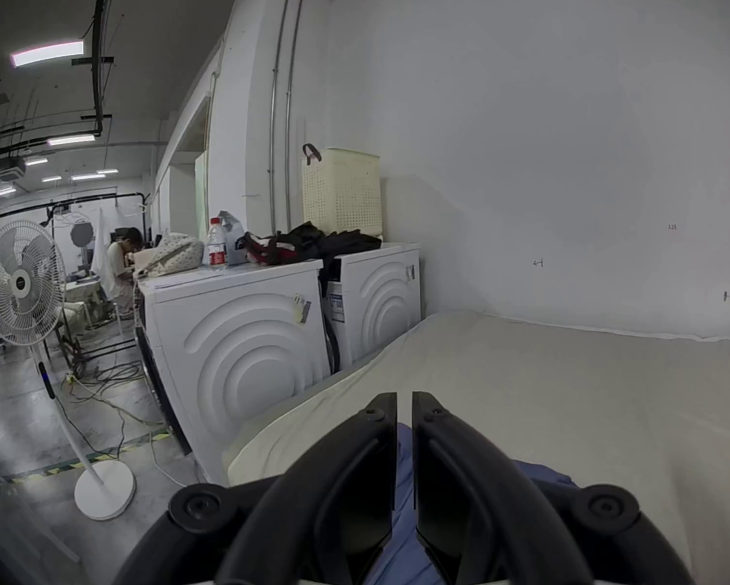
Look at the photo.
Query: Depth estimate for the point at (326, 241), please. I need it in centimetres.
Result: 103.7
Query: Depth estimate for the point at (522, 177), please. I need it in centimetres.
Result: 106.4
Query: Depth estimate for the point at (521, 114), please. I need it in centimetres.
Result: 97.9
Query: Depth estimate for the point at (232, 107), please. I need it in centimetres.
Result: 155.1
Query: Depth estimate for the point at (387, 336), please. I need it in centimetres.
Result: 124.2
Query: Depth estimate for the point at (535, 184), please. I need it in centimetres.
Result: 102.8
